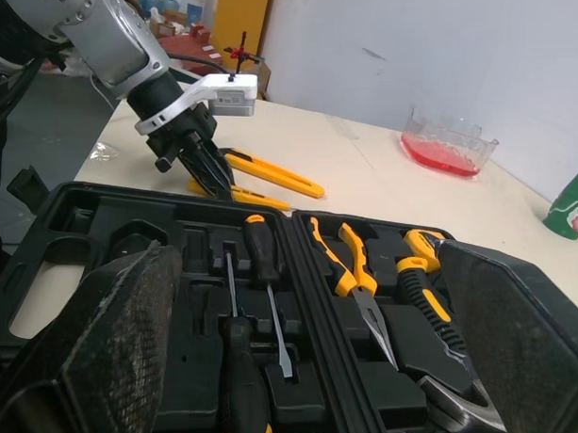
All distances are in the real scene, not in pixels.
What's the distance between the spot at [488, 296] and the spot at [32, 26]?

350 millimetres.

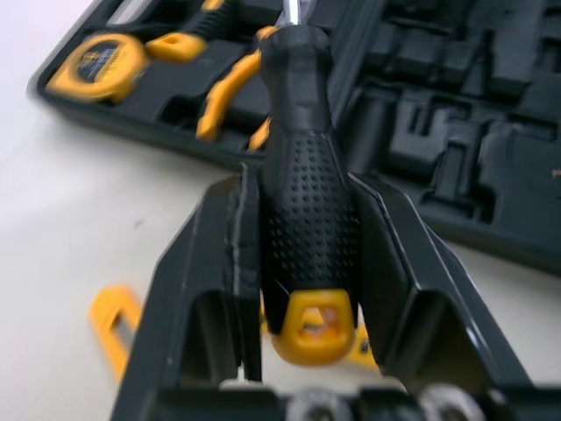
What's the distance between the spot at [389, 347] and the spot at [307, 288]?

19 millimetres.

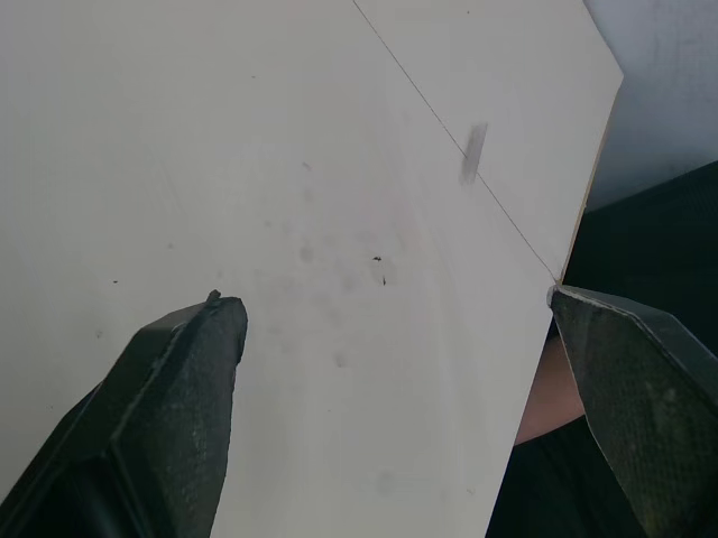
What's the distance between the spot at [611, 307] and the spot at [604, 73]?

606 millimetres.

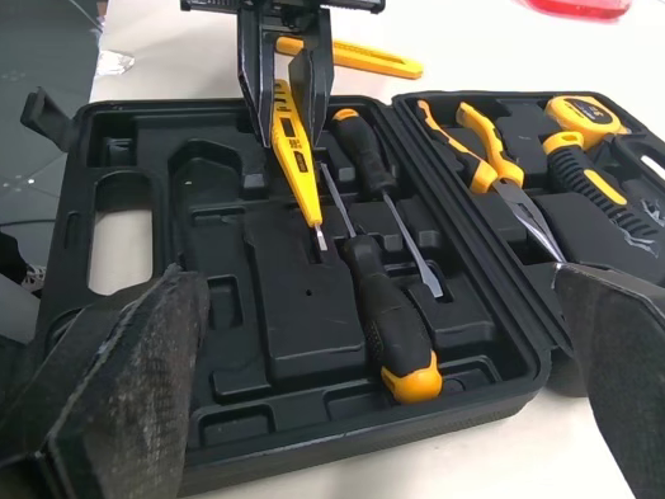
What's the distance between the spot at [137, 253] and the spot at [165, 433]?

188 millimetres.

